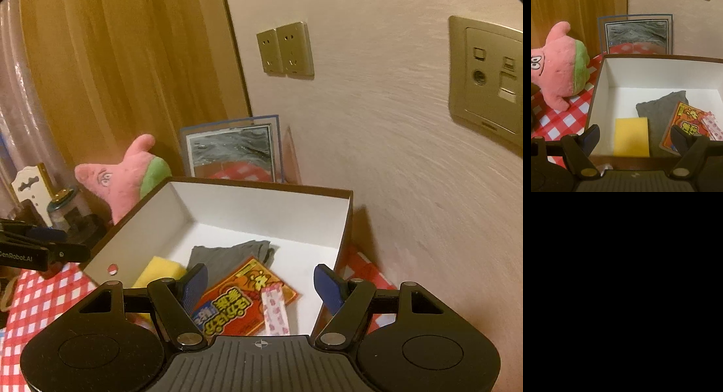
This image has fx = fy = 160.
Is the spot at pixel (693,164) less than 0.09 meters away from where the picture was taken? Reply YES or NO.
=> YES
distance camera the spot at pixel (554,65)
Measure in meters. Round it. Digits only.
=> 0.33
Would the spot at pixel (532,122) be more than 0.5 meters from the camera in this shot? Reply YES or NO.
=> NO
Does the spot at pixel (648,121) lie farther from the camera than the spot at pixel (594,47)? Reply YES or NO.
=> NO
